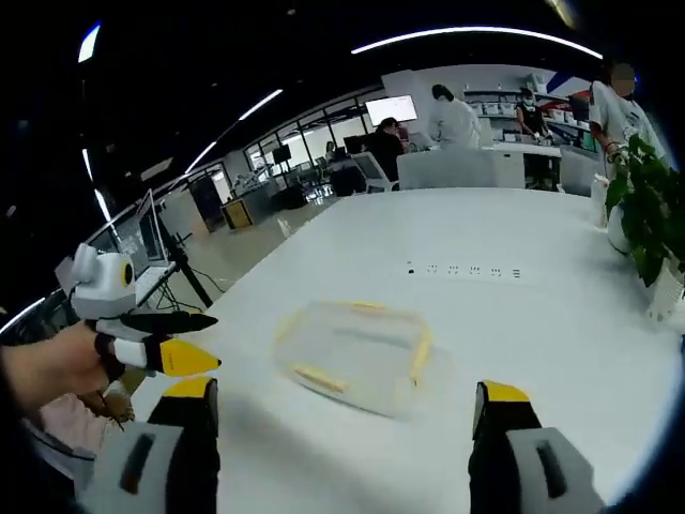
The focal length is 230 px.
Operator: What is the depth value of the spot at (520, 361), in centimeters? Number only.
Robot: 20.4
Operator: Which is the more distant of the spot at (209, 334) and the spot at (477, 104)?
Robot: spot at (477, 104)
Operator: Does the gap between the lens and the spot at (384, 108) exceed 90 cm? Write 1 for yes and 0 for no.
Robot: 1
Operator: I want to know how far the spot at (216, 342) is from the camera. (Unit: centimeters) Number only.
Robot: 42.3
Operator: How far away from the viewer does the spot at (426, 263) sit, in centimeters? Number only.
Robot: 43.6
